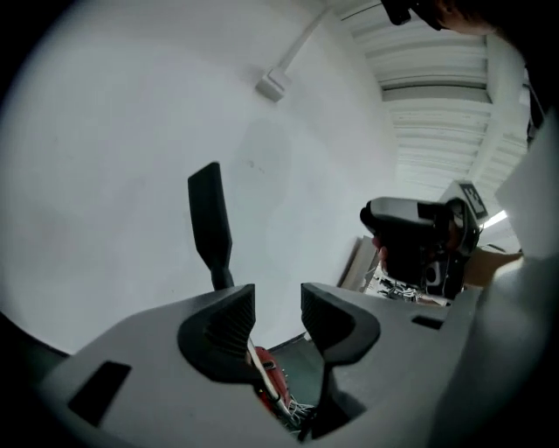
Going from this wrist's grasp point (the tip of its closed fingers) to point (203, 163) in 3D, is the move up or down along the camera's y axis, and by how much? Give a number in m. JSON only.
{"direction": "up", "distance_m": 0.200}

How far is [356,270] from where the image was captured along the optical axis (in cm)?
97.7

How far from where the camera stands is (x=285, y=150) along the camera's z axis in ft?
1.33

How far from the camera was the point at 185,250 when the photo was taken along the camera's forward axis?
31.0 centimetres

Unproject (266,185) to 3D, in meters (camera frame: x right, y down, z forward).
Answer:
(-0.040, -0.116, 0.405)

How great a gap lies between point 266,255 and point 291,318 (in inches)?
22.71

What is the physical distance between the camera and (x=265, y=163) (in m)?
0.38

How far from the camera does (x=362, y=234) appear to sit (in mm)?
1070

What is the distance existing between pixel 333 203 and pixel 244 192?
47.1cm

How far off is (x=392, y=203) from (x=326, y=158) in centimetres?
49.0

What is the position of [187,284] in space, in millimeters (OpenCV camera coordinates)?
(-279, 188, 330)

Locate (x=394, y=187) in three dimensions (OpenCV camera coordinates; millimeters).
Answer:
(1789, -548, 1638)

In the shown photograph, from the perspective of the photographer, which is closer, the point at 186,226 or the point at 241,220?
the point at 186,226

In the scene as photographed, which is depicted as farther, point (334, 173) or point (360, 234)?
point (360, 234)

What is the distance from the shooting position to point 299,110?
1.270 feet

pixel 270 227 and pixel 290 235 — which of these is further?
pixel 290 235

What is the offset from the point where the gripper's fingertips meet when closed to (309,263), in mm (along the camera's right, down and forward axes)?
(151, 163, 560)

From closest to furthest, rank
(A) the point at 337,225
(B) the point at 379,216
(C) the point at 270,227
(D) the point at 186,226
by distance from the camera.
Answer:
(B) the point at 379,216 → (D) the point at 186,226 → (C) the point at 270,227 → (A) the point at 337,225

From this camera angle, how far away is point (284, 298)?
0.63m

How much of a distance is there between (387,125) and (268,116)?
1587 mm

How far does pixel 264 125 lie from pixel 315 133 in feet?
0.78

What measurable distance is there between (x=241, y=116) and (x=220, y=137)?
87 millimetres

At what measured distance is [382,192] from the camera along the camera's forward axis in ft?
3.97

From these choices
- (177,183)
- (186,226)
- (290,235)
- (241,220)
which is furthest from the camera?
(290,235)

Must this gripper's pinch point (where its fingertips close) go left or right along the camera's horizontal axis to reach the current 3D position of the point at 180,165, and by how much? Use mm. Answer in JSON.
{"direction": "left", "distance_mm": 241}

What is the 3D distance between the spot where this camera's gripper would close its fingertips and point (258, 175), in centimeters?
34.1

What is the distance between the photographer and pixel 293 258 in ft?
1.91
